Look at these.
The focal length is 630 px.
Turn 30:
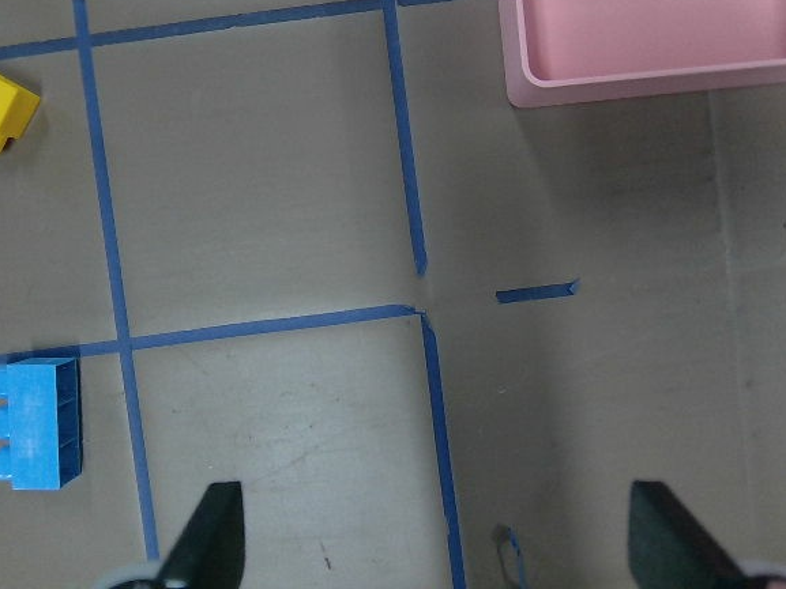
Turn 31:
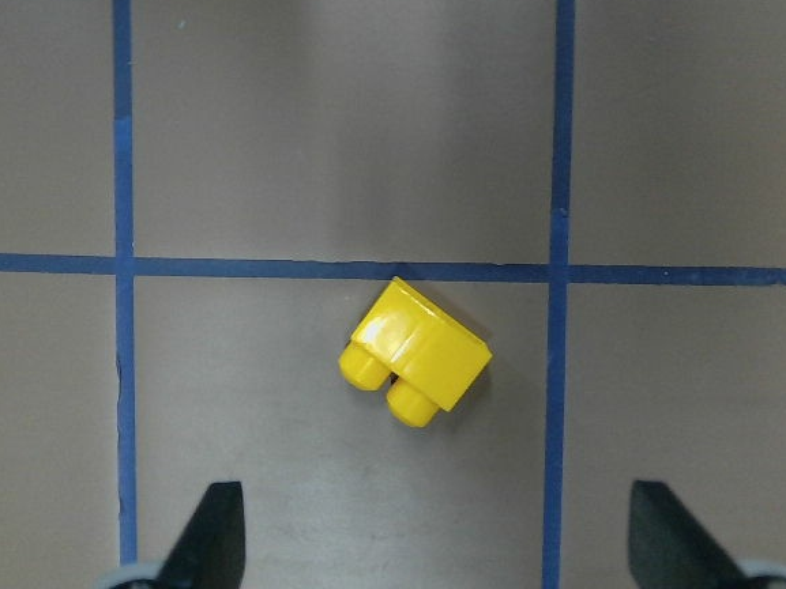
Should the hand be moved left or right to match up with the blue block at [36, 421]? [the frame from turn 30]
Should be left.

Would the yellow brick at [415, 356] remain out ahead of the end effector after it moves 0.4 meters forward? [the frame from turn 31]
nope

